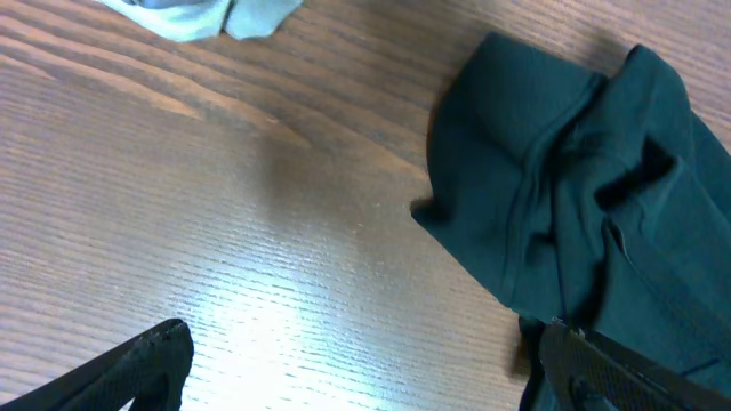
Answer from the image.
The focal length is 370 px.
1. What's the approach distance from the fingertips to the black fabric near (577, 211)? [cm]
About 13.3 cm, forward only.
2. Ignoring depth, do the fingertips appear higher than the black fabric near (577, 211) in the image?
No.
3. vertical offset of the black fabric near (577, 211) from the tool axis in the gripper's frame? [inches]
Shift 1.2 in down.
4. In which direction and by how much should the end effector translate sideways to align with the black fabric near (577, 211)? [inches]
Maybe 5.1 in to the right.
